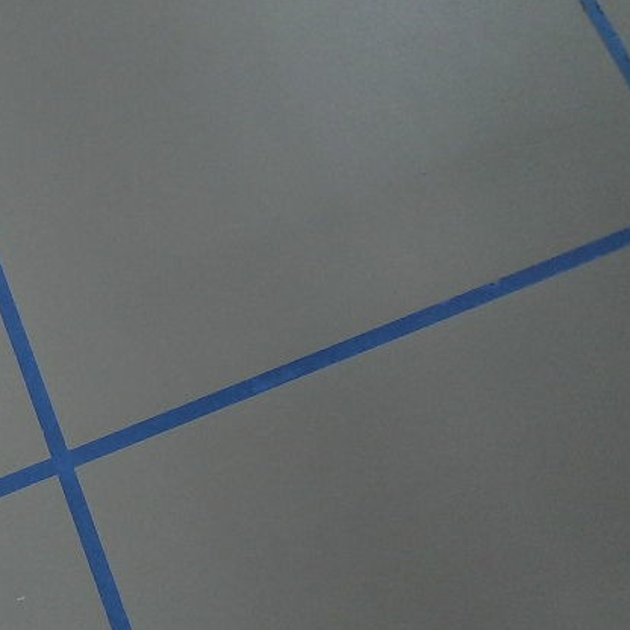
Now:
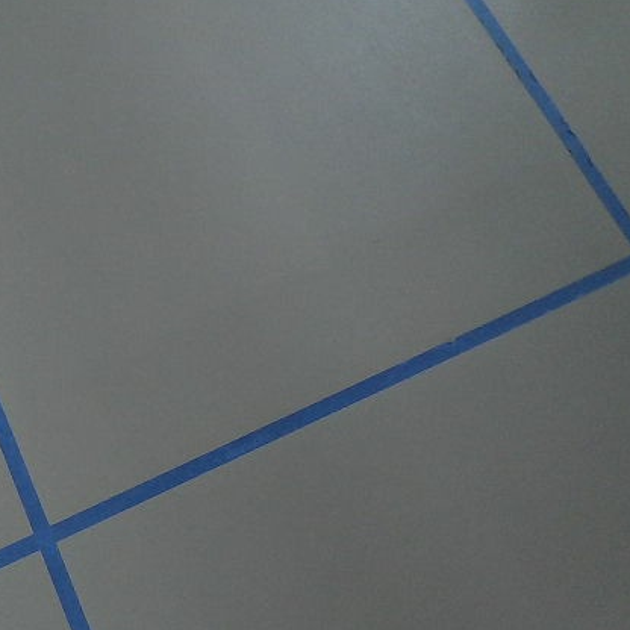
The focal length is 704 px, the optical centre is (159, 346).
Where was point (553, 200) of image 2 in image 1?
[612, 141]
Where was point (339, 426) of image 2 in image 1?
[375, 363]
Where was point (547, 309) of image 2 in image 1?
[598, 254]
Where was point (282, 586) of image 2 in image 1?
[306, 524]
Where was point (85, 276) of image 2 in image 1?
[115, 195]
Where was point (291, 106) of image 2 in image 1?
[341, 28]
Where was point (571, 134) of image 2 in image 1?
out of view
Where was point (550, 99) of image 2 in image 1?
[615, 34]
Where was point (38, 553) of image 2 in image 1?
[55, 478]
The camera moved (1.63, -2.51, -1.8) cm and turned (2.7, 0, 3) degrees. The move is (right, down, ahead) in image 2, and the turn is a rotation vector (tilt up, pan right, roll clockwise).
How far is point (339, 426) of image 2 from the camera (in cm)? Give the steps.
Same point in image 1: (375, 363)
Lens distortion: small
Corrected for the turn = (375, 363) rotated by (-2.7, 0, -3) degrees = (377, 385)
Parallax in y = 385 − 426 = -41 px
Pixels from centre = 385 − 346 = 39 px
Depth = (focal length × move down − pixels from centre × move ahead) / parallax = (704 × (-2.51) − 39 × (-1.8)) / (-41) = (-1767.04 − (-70.2)) / (-41) = -1696.84 / (-41) = 41.4 cm
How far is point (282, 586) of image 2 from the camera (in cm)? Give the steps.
Same point in image 1: (306, 524)
Lens distortion: small
Corrected for the turn = (306, 524) rotated by (-2.7, 0, -3) degrees = (318, 552)
Parallax in x = 318 − 282 = 36 px
Pixels from centre = 318 − 159 = 159 px
Depth = (focal length × move right − pixels from centre × move ahead) / parallax = (704 × 1.63 − 159 × (-1.8)) / 36 = (1147.52 − (-286.2)) / 36 = 1433.72 / 36 = 39.8 cm
